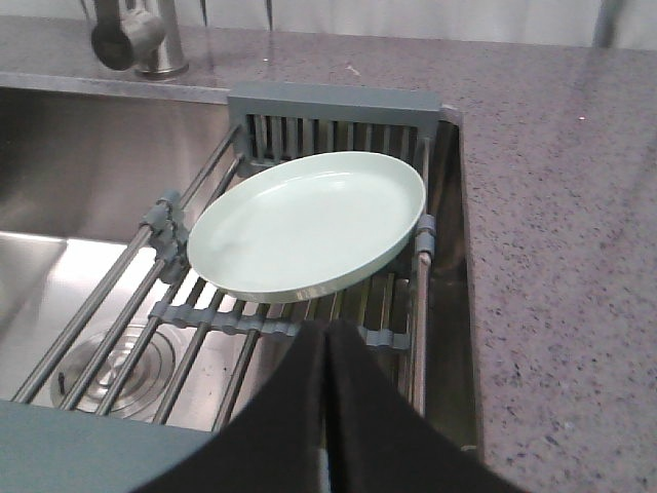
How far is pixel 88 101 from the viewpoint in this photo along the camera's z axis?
0.506 metres

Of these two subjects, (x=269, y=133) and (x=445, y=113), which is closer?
(x=445, y=113)

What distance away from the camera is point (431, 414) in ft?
0.771

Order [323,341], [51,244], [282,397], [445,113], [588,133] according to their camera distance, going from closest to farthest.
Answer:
[282,397]
[323,341]
[588,133]
[445,113]
[51,244]

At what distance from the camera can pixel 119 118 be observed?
0.512m

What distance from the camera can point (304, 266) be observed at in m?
0.366

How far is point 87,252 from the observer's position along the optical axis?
0.606 metres

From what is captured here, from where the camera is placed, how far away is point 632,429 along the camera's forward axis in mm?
206

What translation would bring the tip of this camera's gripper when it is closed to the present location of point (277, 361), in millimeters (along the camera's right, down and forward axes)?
(-35, 59, 238)

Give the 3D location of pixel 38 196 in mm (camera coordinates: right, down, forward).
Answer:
(-334, -43, 594)

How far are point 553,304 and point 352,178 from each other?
21.9cm

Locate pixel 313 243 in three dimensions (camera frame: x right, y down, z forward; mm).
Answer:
(-11, 8, 386)

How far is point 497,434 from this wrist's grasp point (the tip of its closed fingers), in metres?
0.120

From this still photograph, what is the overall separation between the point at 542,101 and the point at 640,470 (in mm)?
339

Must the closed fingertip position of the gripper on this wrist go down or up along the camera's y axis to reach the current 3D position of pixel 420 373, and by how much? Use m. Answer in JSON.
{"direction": "down", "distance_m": 0.036}

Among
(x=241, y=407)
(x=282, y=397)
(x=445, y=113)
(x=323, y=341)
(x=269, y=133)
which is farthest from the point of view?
(x=269, y=133)

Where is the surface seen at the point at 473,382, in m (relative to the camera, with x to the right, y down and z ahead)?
(0.064, 0.066, 0.227)

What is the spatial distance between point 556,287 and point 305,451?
0.238 meters

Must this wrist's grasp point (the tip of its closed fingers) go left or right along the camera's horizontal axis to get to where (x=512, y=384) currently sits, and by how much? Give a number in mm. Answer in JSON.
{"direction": "right", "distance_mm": 80}

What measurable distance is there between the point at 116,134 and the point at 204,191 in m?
0.149

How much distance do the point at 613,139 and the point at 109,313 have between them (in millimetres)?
493

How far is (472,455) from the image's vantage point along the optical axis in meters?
0.204

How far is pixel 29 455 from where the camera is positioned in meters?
0.197

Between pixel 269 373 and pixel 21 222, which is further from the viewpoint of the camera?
pixel 21 222

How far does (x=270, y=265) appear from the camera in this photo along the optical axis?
0.375 metres

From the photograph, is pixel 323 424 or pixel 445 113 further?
pixel 445 113

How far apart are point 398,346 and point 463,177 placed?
0.128m
